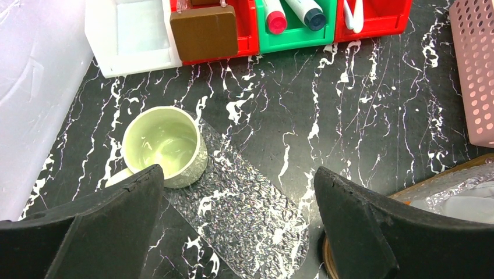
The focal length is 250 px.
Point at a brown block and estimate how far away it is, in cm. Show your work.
Position in the image: (204, 25)
Edges: (174, 36), (236, 30)
Apparent size = √((236 - 174)² + (36 - 30)²) = 62 px
True size ≈ 7.6 cm
Depth = focal length · true size / apparent size = 250 · 7.6 / 62 = 30.6 cm
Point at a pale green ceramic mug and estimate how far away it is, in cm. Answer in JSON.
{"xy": [163, 140], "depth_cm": 35.1}
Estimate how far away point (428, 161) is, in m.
0.365
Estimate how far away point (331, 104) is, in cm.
39.4
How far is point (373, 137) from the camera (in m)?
0.377
